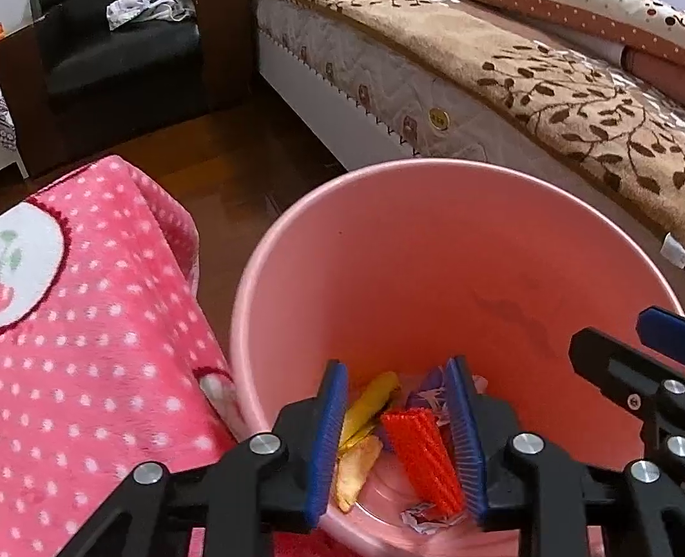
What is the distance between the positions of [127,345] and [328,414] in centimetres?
12.8

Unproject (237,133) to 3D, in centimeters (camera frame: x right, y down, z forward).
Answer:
(-35.3, -46.6, 120.3)

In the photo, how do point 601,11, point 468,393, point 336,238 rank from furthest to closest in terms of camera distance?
point 601,11, point 336,238, point 468,393

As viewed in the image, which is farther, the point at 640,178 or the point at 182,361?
the point at 640,178

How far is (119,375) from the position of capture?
0.166m

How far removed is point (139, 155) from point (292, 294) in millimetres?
1212

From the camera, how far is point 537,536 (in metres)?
0.050

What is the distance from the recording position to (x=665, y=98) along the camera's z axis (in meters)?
0.387

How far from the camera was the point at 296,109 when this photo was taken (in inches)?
41.72

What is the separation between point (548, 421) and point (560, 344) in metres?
0.068

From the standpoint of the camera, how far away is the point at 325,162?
3.673 feet

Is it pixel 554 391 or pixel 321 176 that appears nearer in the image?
pixel 554 391

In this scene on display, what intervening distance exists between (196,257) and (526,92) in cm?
42.8

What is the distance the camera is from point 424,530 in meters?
0.281

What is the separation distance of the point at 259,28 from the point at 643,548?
1449mm

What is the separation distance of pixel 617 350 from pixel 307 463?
10.2 cm

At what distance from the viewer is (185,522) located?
67 millimetres

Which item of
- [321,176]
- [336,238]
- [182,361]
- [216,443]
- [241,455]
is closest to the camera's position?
[241,455]

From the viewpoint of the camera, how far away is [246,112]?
1.288m

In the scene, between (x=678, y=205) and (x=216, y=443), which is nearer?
(x=216, y=443)

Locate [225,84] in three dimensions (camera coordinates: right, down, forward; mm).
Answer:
(-421, -656, 1207)

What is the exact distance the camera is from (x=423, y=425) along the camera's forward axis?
0.264 meters

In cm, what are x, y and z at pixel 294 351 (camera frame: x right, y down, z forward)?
(-2.6, 3.8, 20.9)
